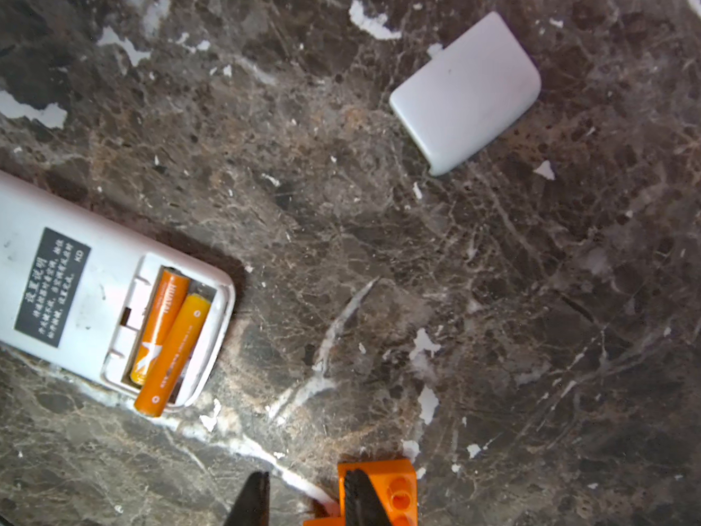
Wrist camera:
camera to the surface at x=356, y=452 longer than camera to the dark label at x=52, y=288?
Yes
